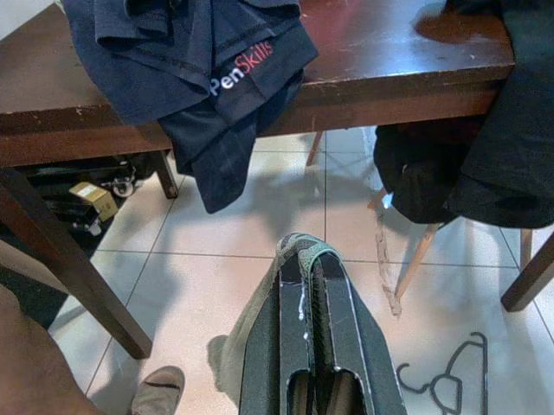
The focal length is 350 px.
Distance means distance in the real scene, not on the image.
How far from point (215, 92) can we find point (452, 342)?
778mm

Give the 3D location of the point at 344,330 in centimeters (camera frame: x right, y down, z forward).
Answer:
(1.4, 2.6, 7.2)

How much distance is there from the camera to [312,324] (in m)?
0.079

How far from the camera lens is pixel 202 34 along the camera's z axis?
0.306m

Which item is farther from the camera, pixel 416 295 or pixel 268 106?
pixel 416 295

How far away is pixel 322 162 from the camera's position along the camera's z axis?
1.283 m

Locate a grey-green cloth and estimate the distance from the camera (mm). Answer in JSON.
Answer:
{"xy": [303, 253], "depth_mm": 99}

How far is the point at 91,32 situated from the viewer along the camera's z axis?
320mm

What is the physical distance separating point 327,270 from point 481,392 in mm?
845

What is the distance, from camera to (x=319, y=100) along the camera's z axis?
0.405 m

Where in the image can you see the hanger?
[447,380]

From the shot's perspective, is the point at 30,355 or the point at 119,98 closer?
the point at 119,98

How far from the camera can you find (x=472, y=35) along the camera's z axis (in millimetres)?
458

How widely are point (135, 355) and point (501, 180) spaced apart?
816mm

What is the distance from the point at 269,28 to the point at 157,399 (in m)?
0.726

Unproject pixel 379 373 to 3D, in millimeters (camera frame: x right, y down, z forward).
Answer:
(20, 32, 66)

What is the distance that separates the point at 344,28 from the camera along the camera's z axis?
0.505 m

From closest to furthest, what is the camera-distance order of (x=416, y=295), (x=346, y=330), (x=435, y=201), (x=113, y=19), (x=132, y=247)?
1. (x=346, y=330)
2. (x=113, y=19)
3. (x=435, y=201)
4. (x=416, y=295)
5. (x=132, y=247)

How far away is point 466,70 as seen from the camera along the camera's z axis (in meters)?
0.391
